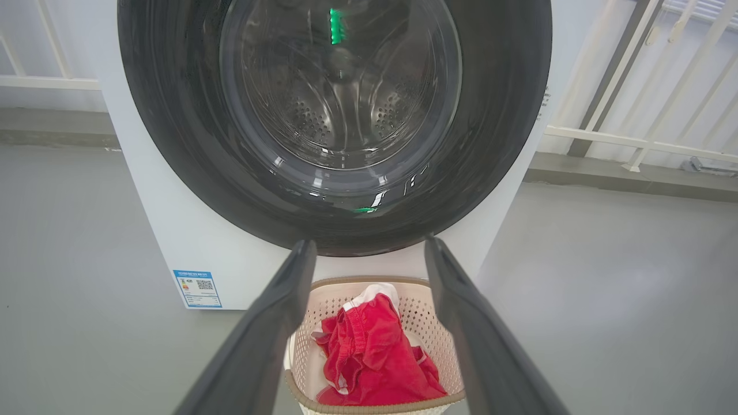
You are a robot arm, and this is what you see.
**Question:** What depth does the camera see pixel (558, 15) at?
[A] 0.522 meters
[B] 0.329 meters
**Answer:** B

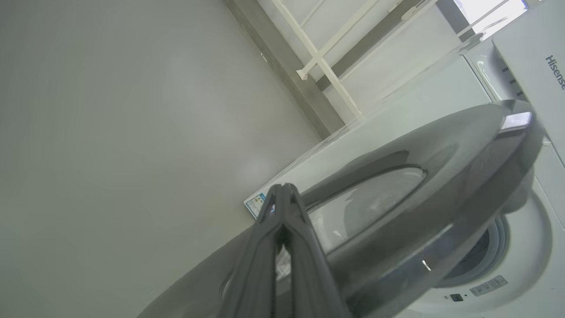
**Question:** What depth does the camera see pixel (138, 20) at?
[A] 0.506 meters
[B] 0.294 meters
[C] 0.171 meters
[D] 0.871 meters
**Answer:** D

